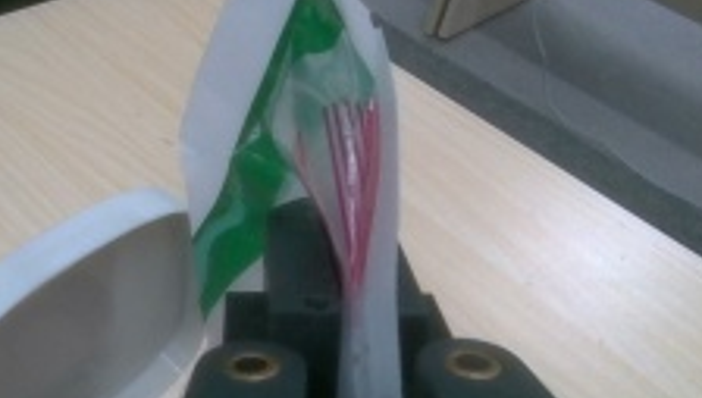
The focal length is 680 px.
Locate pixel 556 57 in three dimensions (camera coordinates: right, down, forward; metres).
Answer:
(0.570, -0.400, 2.035)

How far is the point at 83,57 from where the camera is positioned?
1.528 feet

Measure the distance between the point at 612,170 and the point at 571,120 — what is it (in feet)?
0.598

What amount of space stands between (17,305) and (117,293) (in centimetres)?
3.5

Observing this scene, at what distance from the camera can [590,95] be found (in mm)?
1929

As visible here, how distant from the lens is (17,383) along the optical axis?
0.141 meters

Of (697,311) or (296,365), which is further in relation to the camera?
(697,311)

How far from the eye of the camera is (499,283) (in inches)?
16.03

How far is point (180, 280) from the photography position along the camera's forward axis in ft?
0.592

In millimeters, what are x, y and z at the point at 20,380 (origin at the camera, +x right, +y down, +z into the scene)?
(-73, 41, 142)

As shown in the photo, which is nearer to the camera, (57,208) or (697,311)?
(57,208)

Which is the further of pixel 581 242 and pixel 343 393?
pixel 581 242

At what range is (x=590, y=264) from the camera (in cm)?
43.7

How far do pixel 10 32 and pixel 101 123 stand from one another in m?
0.122

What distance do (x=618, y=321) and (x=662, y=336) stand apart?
0.99 inches

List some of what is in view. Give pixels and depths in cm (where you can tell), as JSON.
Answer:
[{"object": "bag", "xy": [299, 114]}, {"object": "lid", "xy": [64, 333], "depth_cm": 14.7}]

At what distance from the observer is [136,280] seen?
159mm

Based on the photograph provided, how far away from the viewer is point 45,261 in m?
0.129
